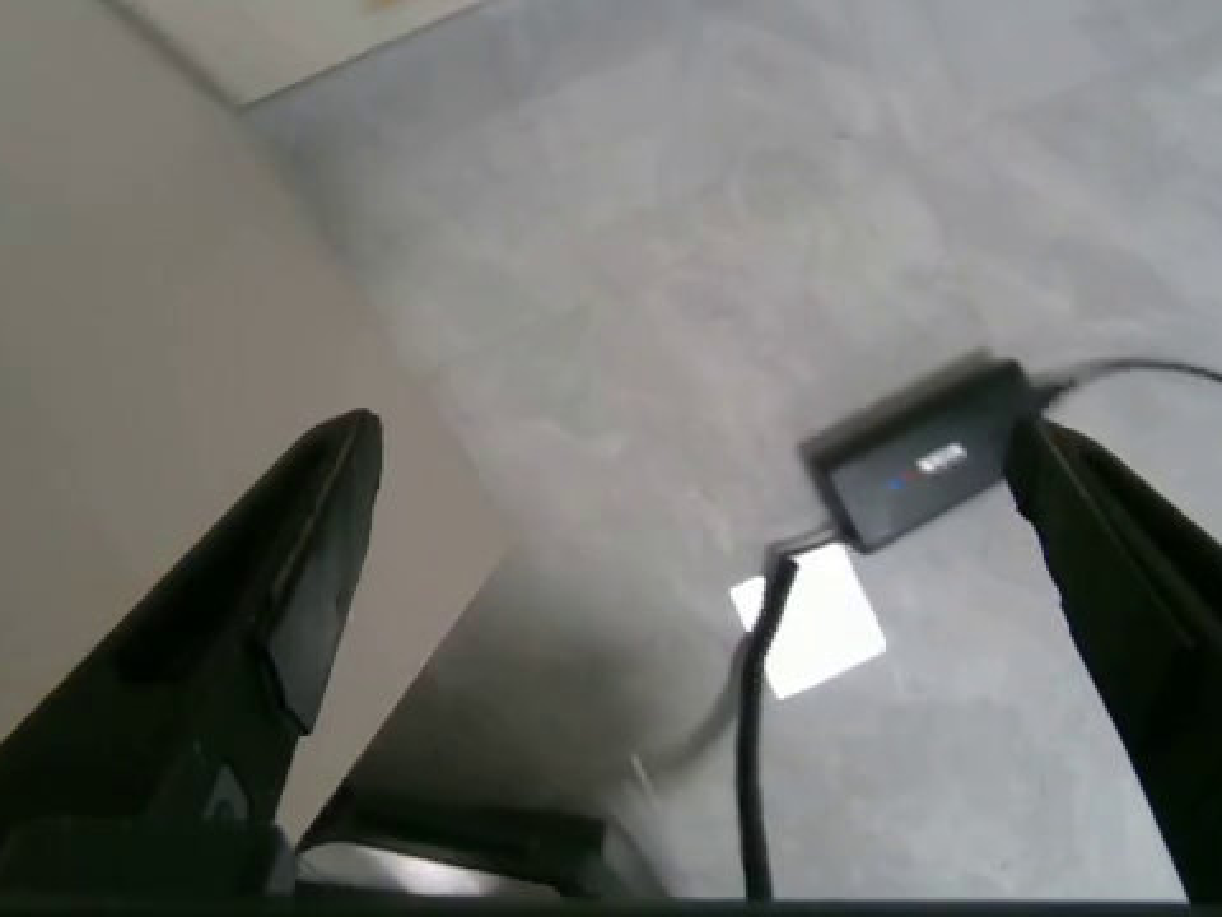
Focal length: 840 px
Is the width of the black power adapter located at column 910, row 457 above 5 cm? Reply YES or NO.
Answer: YES
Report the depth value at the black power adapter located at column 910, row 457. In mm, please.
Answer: 720 mm
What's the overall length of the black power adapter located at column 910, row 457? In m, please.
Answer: 0.210 m
